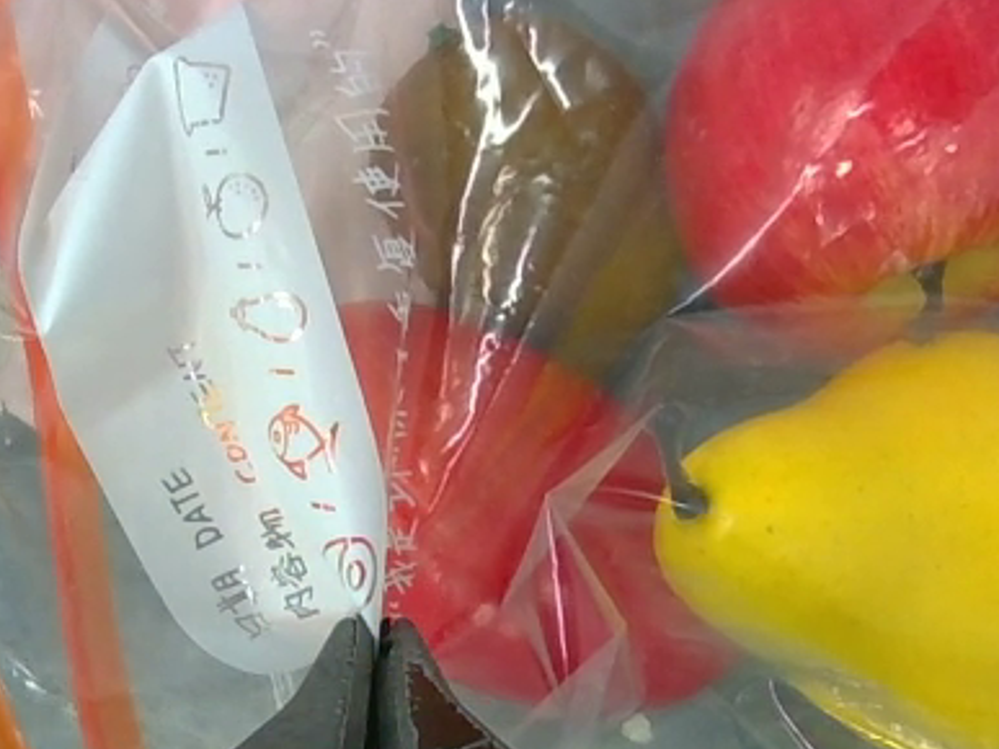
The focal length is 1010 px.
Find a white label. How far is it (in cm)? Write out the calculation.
Location: (184, 308)
Endpoints: (122, 105), (293, 668)
Span in the image = √((293 - 122)² + (668 - 105)²) = 588 px
Actual span ≈ 8.1 cm
Depth = focal length · actual span / span in the image = 1010 · 8.1 / 588 = 13.9 cm
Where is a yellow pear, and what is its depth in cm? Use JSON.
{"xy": [958, 541], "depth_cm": 14.4}
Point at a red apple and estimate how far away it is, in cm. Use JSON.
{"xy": [912, 102], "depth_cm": 15.6}
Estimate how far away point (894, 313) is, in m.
0.168
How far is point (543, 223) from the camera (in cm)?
20.4
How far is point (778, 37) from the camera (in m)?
0.166
